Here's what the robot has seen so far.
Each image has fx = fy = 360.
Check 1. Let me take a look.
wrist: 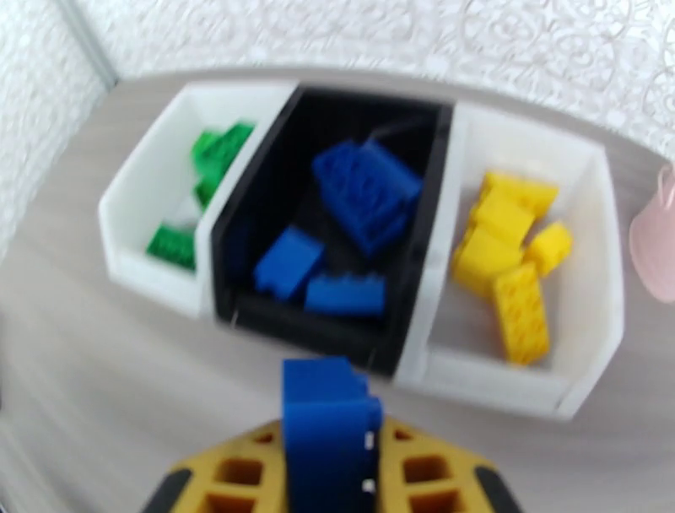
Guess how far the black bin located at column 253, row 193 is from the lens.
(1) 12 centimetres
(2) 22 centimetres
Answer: (2) 22 centimetres
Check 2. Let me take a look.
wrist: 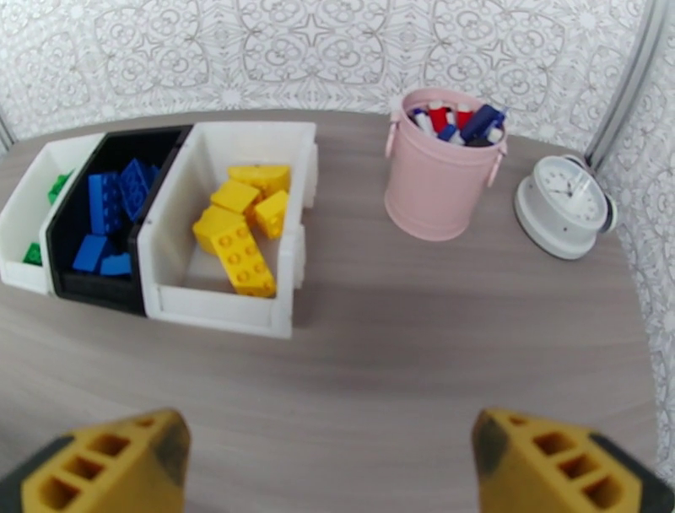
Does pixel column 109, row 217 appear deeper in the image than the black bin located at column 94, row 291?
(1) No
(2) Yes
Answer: (2) Yes
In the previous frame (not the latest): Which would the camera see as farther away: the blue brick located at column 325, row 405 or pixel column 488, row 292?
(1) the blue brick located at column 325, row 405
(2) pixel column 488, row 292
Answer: (2) pixel column 488, row 292
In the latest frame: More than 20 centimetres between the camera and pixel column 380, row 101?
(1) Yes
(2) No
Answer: (1) Yes
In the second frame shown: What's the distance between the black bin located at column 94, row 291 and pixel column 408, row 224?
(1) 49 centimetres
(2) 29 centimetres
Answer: (2) 29 centimetres
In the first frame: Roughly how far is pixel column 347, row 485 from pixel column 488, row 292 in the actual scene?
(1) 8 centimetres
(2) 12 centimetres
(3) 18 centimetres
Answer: (3) 18 centimetres
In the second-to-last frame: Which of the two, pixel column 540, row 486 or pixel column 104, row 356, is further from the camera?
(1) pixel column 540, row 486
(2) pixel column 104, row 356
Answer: (2) pixel column 104, row 356
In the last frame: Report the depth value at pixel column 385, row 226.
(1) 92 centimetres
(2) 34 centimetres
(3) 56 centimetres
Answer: (2) 34 centimetres
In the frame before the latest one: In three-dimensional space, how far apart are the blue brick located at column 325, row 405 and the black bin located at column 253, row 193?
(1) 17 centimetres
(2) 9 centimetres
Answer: (1) 17 centimetres
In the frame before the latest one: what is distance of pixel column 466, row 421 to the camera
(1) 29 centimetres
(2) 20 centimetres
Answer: (2) 20 centimetres
